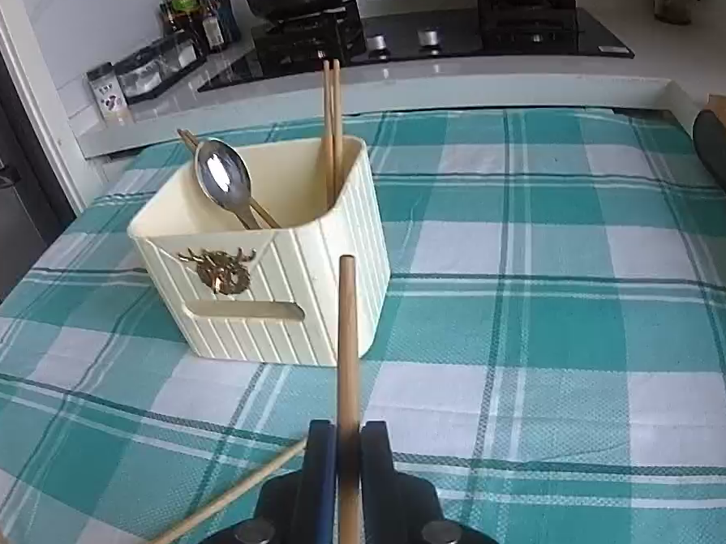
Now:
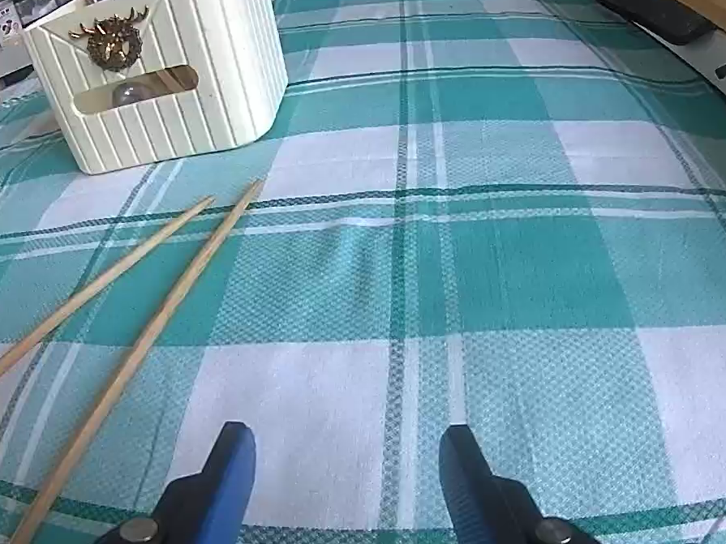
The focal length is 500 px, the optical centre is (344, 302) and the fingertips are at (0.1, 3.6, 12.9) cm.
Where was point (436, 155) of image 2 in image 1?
[514, 415]
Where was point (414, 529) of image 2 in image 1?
out of view
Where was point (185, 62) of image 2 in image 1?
[292, 300]
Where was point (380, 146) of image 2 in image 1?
[467, 395]
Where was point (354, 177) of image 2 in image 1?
[439, 435]
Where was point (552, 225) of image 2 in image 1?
[592, 515]
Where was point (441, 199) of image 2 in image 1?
[508, 474]
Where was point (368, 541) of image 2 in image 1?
out of view
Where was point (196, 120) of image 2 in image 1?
[301, 342]
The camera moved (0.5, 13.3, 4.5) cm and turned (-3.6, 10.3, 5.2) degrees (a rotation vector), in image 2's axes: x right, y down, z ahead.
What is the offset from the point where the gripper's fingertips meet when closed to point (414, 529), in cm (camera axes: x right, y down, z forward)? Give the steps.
In image 1: out of view, so can't triangulate
Depth ≈ 14.3 cm
Right of the camera ≈ 2.2 cm
Down from the camera ≈ 7.1 cm
From the fingertips = (right, down, depth) - fingertips = (2.2, 7.1, 14.3) - (0.1, 3.6, 12.9) = (2.1, 3.5, 1.4) cm
Between the fingers? no
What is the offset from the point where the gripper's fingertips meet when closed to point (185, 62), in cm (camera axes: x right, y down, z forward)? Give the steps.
In image 1: (292, 300)
Lens distortion: too large to triangulate
Depth ≈ 27.1 cm
Right of the camera ≈ -9.8 cm
Down from the camera ≈ -14.8 cm
From the fingertips = (right, down, depth) - fingertips = (-9.8, -14.8, 27.1) - (0.1, 3.6, 12.9) = (-9.9, -18.4, 14.2) cm
Between the fingers? no
